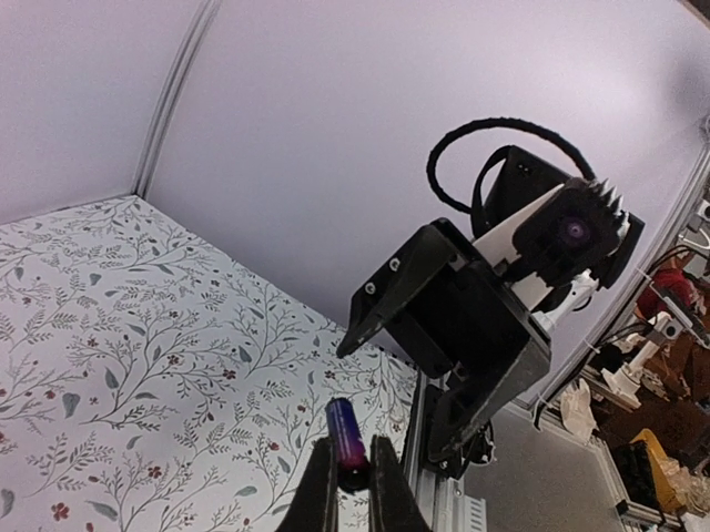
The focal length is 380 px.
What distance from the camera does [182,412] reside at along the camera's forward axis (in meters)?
0.370

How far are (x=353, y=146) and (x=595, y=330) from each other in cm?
60.4

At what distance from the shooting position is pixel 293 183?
70.8cm

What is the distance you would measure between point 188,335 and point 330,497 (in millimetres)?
470

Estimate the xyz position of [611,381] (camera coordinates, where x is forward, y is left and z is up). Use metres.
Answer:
(1.069, -0.912, -0.425)

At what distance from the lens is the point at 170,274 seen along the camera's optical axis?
0.574m

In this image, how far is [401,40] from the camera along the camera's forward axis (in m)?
0.597

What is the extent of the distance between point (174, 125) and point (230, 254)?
0.315 metres

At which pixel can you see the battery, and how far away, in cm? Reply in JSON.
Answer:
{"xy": [345, 433], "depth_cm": 10.8}

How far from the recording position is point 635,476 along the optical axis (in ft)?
2.456

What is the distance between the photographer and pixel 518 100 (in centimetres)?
58.2

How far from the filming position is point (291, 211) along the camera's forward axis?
0.723 metres

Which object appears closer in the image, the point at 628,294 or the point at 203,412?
the point at 203,412

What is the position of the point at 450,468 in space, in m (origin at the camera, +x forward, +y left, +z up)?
(0.468, -0.140, -0.293)

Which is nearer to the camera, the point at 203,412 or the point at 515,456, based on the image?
the point at 203,412

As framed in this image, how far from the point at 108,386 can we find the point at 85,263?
9.37 inches

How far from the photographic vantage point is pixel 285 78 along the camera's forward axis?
0.659 meters

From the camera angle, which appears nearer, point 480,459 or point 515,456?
point 480,459
